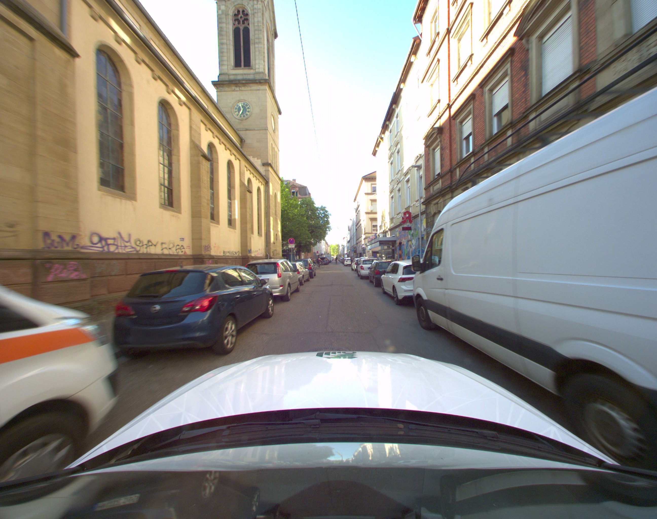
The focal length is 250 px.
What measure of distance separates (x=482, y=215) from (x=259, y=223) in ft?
70.4

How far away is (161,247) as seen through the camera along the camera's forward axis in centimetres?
948

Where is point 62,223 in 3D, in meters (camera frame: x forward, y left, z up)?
(5.57, 6.13, 0.78)

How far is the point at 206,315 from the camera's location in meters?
3.69

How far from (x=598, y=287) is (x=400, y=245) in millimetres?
20997

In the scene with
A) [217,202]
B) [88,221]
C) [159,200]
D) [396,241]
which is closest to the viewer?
[88,221]

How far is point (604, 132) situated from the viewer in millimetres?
1741

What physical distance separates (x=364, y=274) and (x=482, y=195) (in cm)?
1464

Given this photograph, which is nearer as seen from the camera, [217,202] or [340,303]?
[340,303]

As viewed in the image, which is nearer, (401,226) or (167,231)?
(167,231)

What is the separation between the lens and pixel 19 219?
193 inches

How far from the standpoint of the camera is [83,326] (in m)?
1.78

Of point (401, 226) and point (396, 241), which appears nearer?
point (401, 226)

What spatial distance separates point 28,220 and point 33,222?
75 mm

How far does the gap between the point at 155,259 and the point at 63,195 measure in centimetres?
372

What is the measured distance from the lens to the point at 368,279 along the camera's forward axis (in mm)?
17188

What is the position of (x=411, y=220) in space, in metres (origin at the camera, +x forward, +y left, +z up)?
(17.76, -5.66, 2.70)

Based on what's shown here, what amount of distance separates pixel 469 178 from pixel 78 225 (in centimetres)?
842

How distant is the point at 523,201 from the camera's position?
2.44 meters

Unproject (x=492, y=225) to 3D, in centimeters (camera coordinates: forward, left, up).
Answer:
(289, -188, 38)

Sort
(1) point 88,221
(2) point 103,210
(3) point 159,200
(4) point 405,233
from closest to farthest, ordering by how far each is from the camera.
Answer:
1. (1) point 88,221
2. (2) point 103,210
3. (3) point 159,200
4. (4) point 405,233

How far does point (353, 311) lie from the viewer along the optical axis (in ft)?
22.8

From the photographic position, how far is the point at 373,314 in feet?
21.6
